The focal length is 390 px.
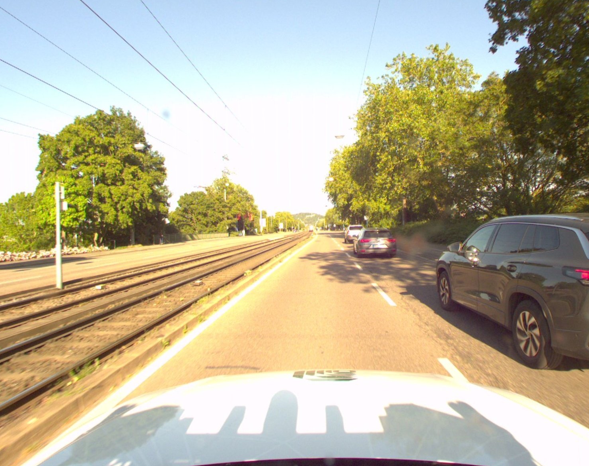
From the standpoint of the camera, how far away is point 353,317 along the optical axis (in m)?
6.44

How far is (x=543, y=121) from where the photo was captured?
34.3ft

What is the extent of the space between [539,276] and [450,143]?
23913 mm

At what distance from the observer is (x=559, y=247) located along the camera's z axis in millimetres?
3668

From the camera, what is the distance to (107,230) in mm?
48476

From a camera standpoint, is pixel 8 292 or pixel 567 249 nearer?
pixel 567 249

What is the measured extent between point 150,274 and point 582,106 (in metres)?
15.9

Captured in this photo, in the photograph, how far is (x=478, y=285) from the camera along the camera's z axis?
5.20 m

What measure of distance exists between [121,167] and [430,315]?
42379mm

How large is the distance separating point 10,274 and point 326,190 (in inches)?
2436

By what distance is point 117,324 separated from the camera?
789 cm

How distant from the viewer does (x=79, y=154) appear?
138 feet

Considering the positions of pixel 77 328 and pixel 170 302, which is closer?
pixel 77 328

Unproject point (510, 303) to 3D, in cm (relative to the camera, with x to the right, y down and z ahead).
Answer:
(255, 82, 440)

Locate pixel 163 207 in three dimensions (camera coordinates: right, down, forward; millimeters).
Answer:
(-15114, -2951, 46031)

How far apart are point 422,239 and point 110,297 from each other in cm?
2700

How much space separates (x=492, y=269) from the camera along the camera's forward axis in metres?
4.81

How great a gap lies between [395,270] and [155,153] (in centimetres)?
4230

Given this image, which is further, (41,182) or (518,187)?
(41,182)

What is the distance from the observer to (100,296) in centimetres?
1092

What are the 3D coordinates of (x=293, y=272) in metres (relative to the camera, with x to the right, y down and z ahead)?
(0.02, 1.30, 13.10)

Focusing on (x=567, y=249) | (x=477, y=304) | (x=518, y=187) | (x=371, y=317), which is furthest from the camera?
(x=518, y=187)

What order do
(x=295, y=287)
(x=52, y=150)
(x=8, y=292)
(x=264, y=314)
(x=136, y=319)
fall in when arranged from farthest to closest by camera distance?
(x=52, y=150), (x=8, y=292), (x=295, y=287), (x=136, y=319), (x=264, y=314)
